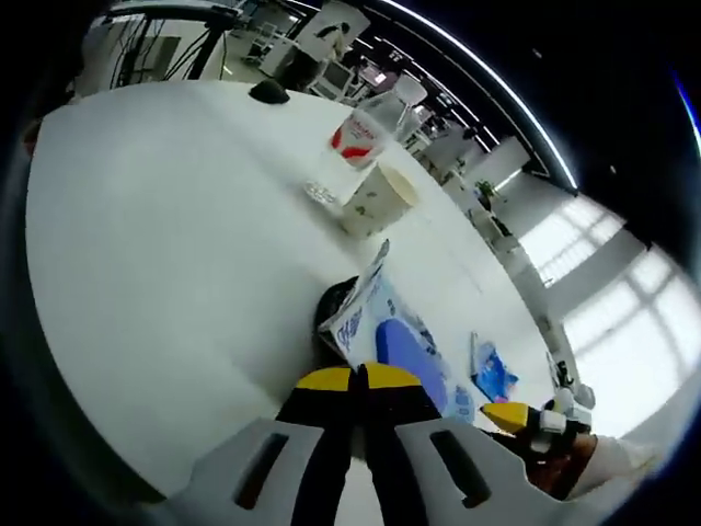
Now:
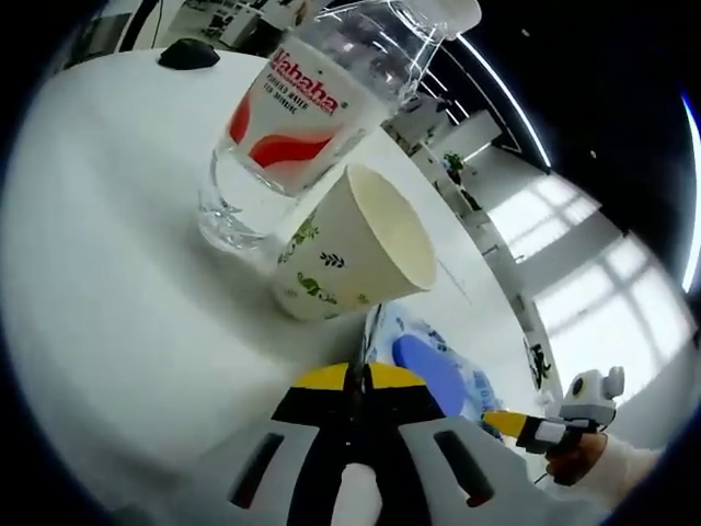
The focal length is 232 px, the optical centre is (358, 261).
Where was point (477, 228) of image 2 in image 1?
[506, 253]
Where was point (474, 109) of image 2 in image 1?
[504, 135]
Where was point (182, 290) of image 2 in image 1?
[297, 209]
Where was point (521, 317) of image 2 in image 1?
[547, 335]
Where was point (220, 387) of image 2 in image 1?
[312, 248]
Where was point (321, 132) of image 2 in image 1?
[367, 146]
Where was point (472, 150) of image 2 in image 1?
[503, 178]
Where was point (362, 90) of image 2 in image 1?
[381, 131]
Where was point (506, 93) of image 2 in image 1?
[529, 116]
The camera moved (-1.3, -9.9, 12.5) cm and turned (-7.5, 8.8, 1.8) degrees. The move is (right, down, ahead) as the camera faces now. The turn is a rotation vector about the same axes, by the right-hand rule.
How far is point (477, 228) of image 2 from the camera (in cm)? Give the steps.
Match in image 1: (506, 253)
Lens distortion: too large to triangulate
Estimated depth ≈ 289.7 cm
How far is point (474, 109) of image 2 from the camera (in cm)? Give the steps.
Match in image 1: (504, 135)
Lens distortion: too large to triangulate
Estimated depth ≈ 435.3 cm
